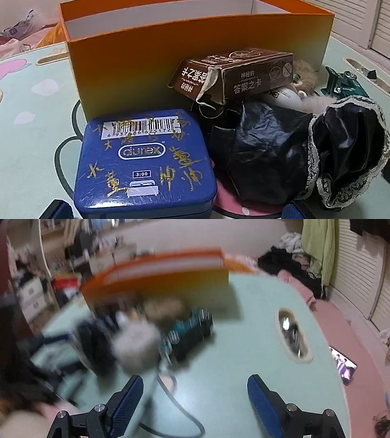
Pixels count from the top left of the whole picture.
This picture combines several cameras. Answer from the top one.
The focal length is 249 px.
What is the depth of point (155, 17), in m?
0.255
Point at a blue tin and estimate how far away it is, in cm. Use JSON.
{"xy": [145, 165], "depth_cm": 11.1}
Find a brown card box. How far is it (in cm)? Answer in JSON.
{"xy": [234, 74], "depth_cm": 11.8}
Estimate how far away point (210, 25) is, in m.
0.136
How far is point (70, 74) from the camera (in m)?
0.222
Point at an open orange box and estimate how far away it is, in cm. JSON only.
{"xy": [198, 52], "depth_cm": 14.3}
